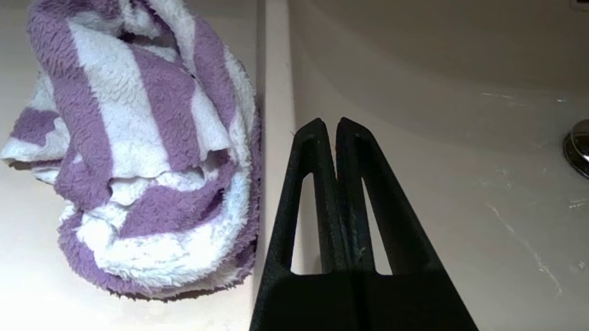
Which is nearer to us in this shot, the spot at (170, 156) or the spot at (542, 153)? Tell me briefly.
The spot at (170, 156) sits closer.
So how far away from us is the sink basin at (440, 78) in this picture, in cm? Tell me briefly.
Depth: 40 centimeters.
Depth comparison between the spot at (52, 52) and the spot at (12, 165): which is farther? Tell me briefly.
The spot at (12, 165), by depth.
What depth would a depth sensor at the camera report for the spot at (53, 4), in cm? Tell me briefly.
Roughly 24 centimeters from the viewpoint.
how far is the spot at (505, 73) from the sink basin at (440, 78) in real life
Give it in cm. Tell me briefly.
6 centimeters or so.
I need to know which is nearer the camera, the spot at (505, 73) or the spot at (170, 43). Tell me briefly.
Pretty sure it's the spot at (170, 43).
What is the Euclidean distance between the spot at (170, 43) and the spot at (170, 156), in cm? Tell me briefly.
It comes to 8 centimeters.
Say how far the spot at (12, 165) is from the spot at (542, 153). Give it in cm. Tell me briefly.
About 38 centimeters, straight-line.
